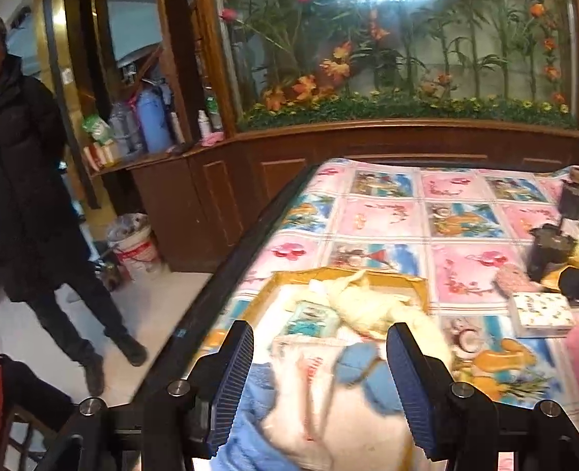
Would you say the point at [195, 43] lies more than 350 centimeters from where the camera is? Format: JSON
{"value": false}
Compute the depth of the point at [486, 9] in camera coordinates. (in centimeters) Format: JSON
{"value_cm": 91.0}
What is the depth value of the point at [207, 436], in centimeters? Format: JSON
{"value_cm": 6.3}
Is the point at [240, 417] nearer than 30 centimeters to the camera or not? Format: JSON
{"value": true}
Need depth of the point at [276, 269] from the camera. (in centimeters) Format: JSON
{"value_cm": 43.5}
